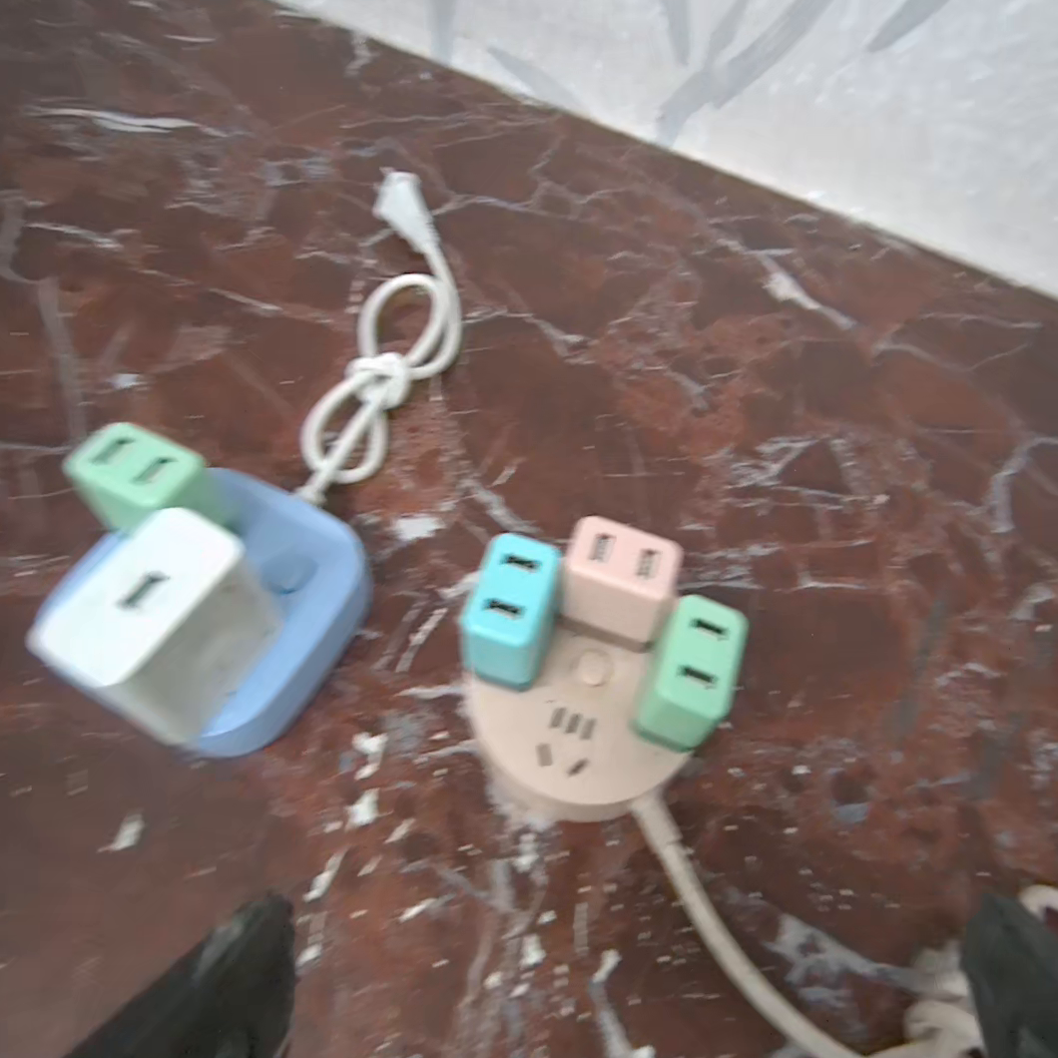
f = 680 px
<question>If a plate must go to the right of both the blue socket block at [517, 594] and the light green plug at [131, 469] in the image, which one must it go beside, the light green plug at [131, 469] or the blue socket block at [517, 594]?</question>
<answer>the blue socket block</answer>
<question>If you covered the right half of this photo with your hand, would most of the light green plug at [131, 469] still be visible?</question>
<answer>yes</answer>
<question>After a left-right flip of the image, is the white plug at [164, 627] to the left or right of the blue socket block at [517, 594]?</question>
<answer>right</answer>
